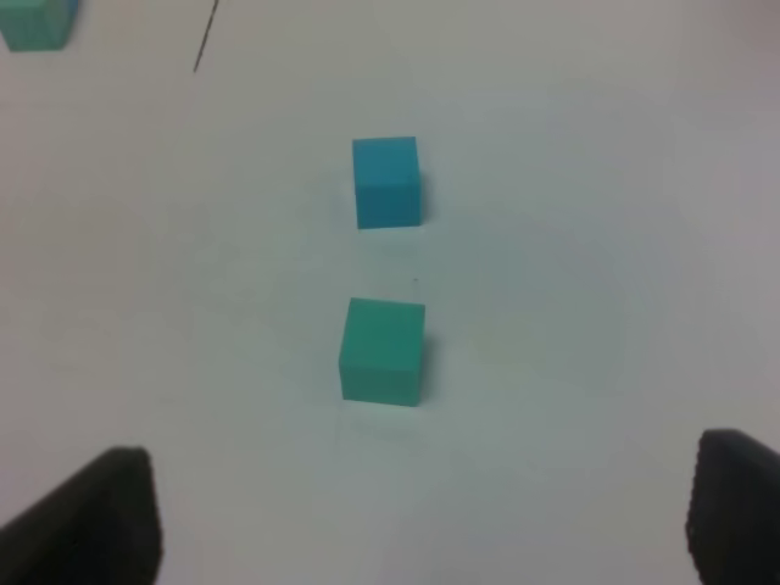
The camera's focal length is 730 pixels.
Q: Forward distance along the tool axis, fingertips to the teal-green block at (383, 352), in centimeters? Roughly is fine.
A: 22
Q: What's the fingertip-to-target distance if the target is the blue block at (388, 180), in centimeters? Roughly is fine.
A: 33
